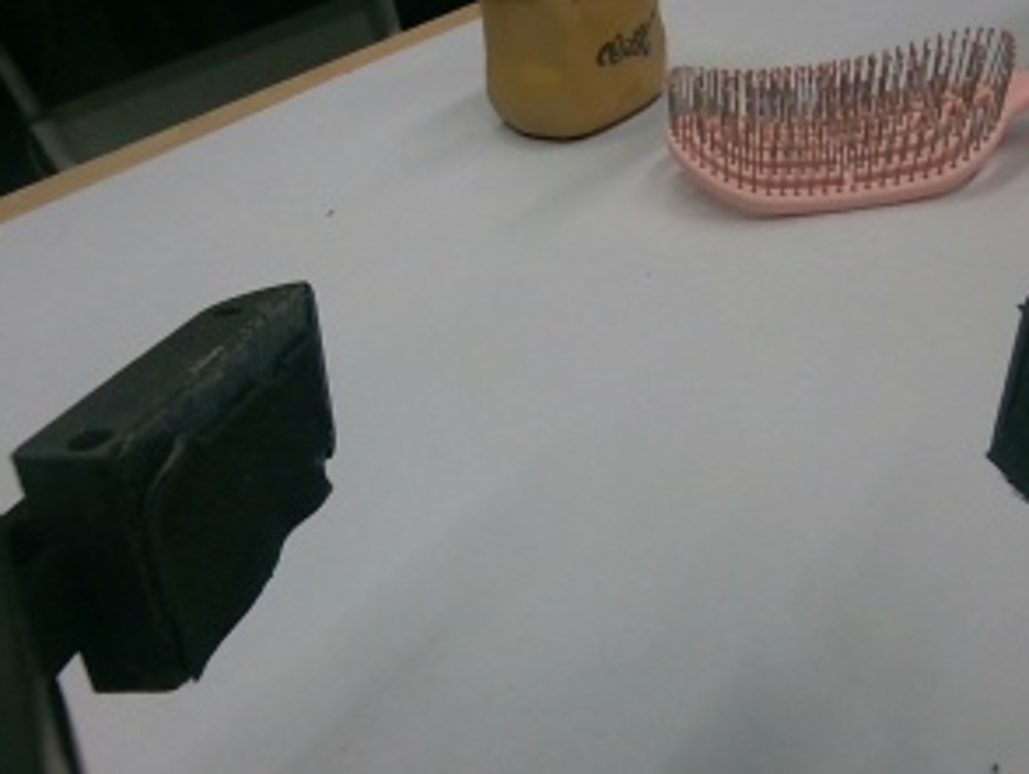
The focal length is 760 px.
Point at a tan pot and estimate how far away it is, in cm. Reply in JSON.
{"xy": [568, 29], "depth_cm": 30.4}
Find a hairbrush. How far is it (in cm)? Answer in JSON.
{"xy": [845, 120], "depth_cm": 26.5}
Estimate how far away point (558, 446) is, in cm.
19.6
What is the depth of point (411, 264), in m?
0.274
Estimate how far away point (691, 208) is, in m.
0.279
